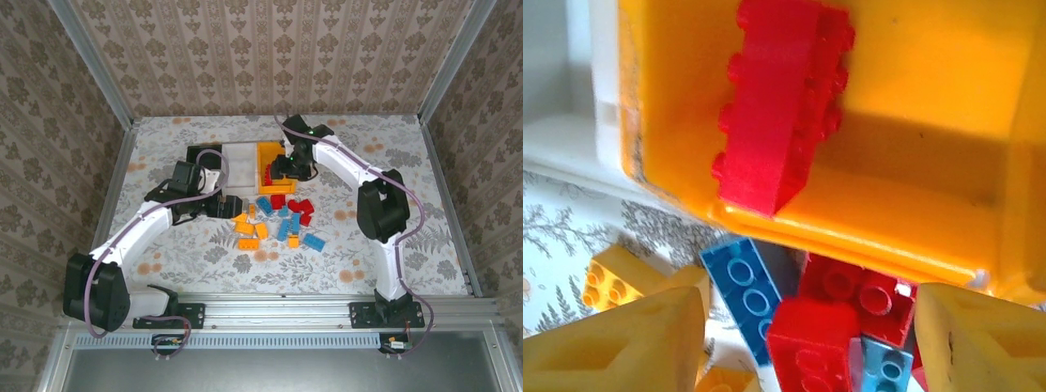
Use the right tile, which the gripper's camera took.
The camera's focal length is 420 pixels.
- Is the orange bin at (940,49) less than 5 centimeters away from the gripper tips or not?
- no
